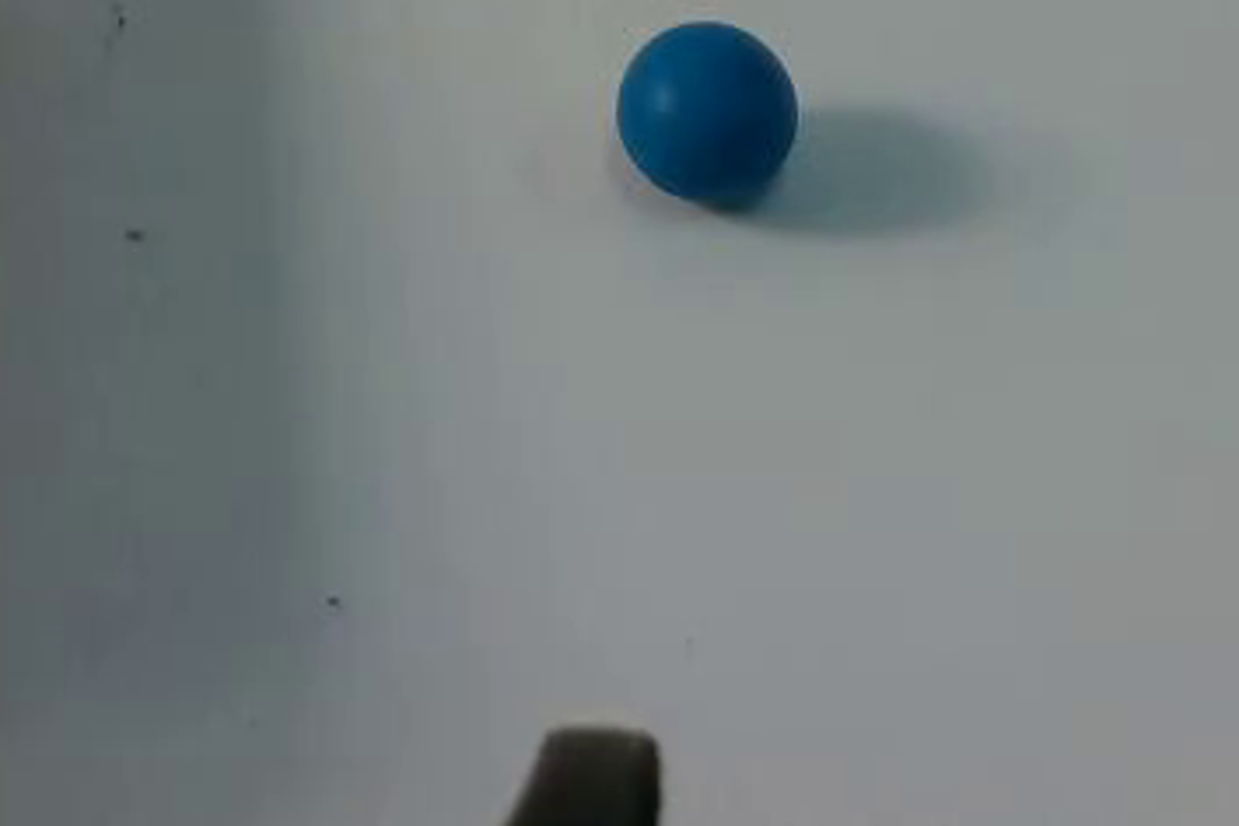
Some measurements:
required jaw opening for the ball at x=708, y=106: 1.7 inches
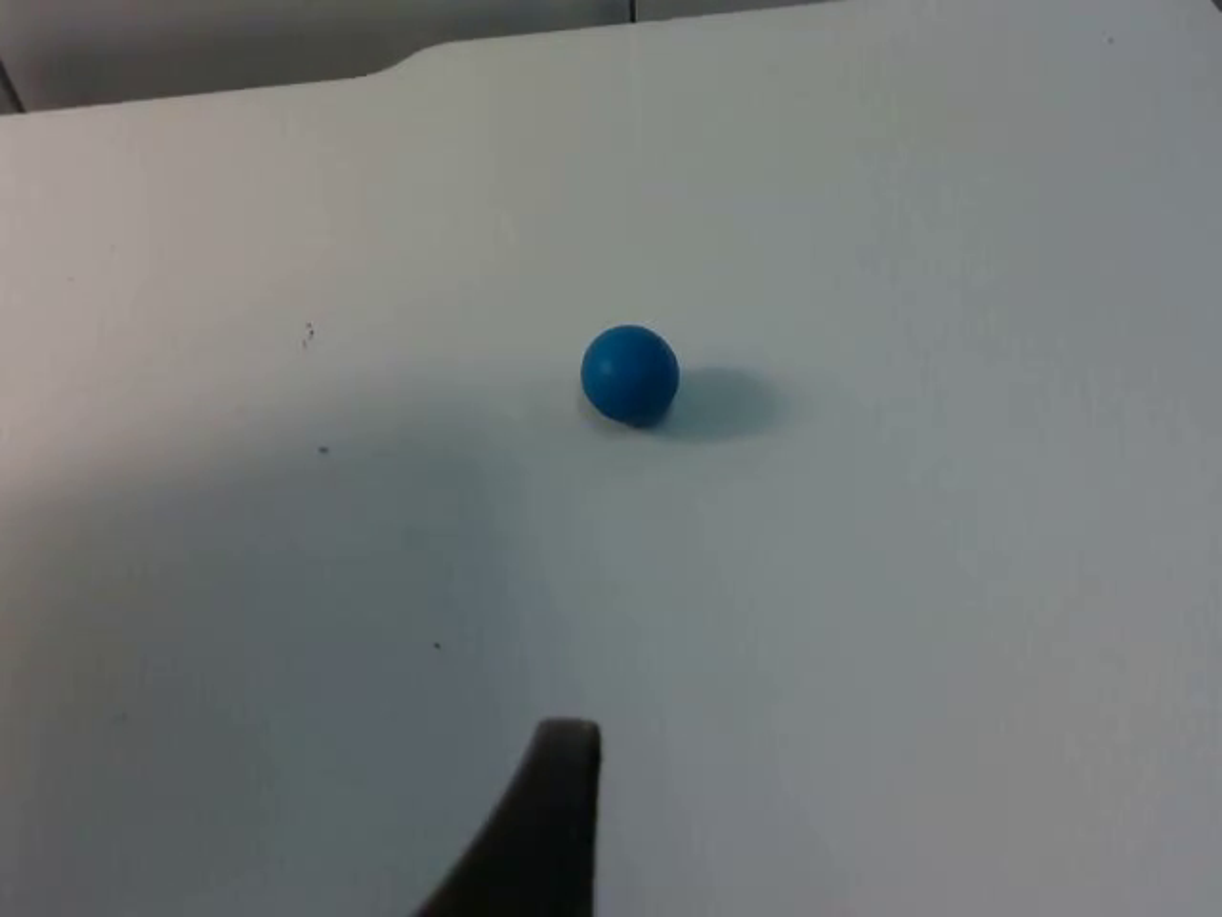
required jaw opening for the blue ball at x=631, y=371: 1.8 inches
